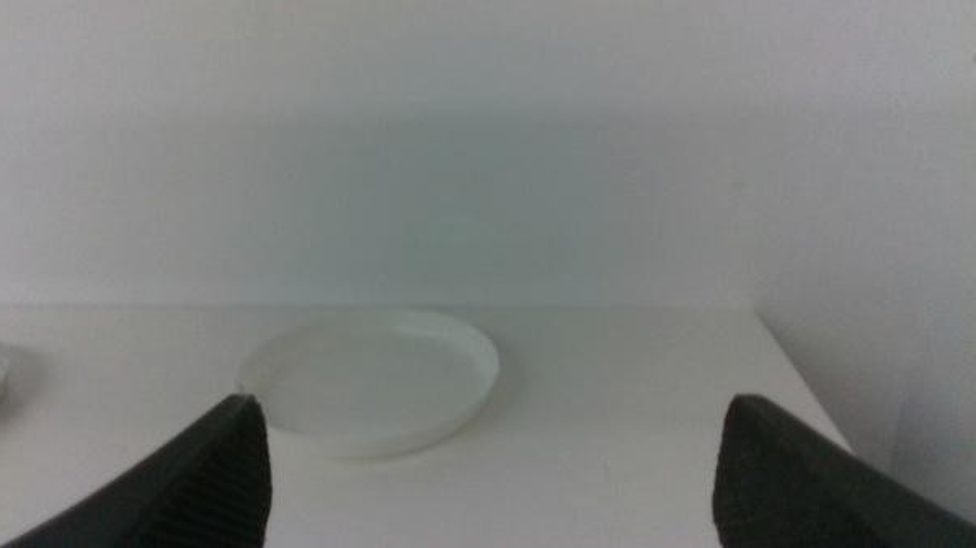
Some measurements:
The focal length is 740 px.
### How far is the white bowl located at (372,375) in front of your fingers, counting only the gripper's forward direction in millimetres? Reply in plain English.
Around 388 mm to go.

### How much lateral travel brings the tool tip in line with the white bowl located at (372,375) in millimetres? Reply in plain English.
69 mm to the left to line up with the white bowl located at (372,375).

